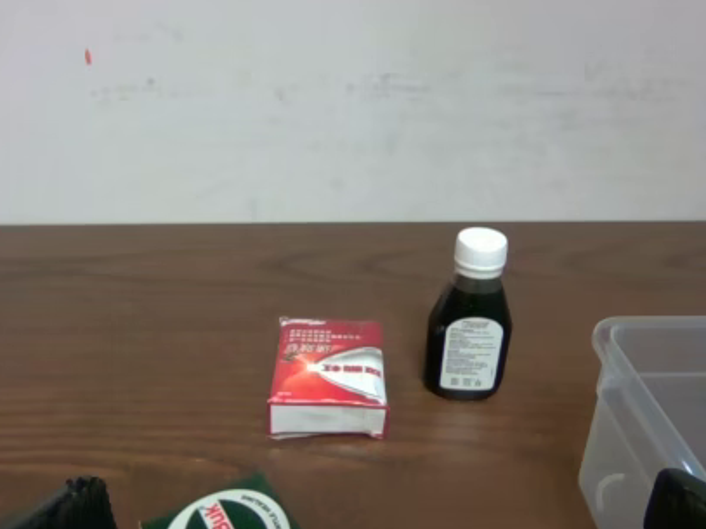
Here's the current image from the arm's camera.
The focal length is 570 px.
Query: Does the red box stretch wider than 27 mm? True or false?
Result: True.
Query: What width must the gripper clear to close on the small dark bottle? Answer in mm. Leave out the unit.
Result: 46
Query: Would the white cap go between two walls 70 mm apart? True or false?
Result: True.
